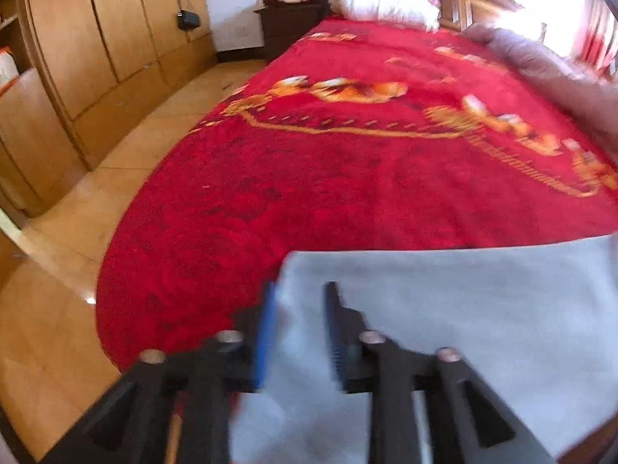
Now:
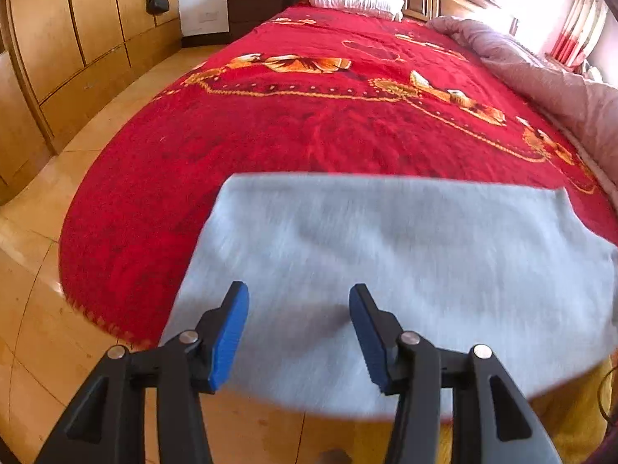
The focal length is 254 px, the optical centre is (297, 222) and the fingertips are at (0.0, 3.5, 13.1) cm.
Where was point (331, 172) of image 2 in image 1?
[408, 244]
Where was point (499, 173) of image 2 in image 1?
[562, 222]
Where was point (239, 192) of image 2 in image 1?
[306, 271]
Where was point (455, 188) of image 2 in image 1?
[527, 253]
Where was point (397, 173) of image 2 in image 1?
[472, 237]
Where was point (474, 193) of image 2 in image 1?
[544, 255]
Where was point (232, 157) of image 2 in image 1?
[293, 216]
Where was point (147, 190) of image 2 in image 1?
[195, 253]
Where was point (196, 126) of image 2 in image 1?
[245, 171]
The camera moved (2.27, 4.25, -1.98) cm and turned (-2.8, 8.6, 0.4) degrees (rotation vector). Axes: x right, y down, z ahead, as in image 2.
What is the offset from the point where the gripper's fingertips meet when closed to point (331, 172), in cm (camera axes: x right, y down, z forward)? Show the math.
In image 1: (408, 244)
Lens distortion: small
With the camera's turn undone = (408, 244) rotated by (2.8, -8.6, -0.4) degrees = (365, 230)
Disparity in y = 230 - 172 = 58 px
Pixels from centre = 230 - 222 = 8 px
Depth = (focal length * move down - pixels from centre * move ahead) / disparity = (254 * 4.25 - 8 * (-1.98)) / 58 = (1079.5 - (-15.84)) / 58 = 1095.34 / 58 = 18.9 cm
Right of the camera = (x - centre x) * depth / focal length = (331 - 297) * 18.9 / 254 = 2.5 cm
Down from the camera = (y - centre y) * depth / focal length = (172 - 222) * 18.9 / 254 = -3.7 cm
Offset = (right, down, depth) - fingertips = (2.5, -3.7, 18.9) - (0.0, 3.5, 13.1) = (2.5, -7.2, 5.8) cm
Is that point where the fingertips would close? no
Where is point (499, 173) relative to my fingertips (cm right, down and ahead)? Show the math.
In image 1: (562, 222)
Lens distortion: too large to triangulate
Estimated depth ~ 21.3 cm
Right of the camera ~ 22.5 cm
Down from the camera ~ -5.4 cm
Offset = (right, down, depth) - fingertips = (22.5, -5.4, 21.3) - (0.0, 3.5, 13.1) = (22.5, -8.9, 8.2) cm
Is that point where the fingertips would close? no
